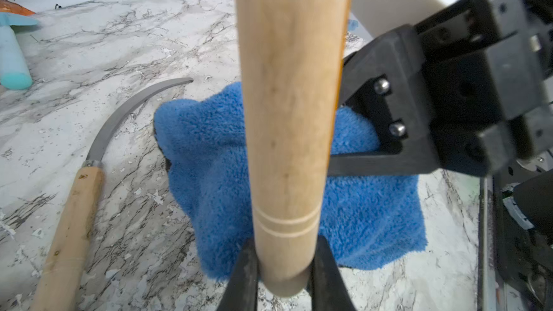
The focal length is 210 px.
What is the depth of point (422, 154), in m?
0.094
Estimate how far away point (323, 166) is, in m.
0.055
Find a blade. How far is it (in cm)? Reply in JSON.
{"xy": [109, 127], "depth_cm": 25.3}
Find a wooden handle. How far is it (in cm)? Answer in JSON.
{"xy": [65, 262], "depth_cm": 16.0}
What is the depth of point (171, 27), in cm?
39.5
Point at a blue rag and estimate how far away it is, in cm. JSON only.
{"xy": [372, 220], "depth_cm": 10.0}
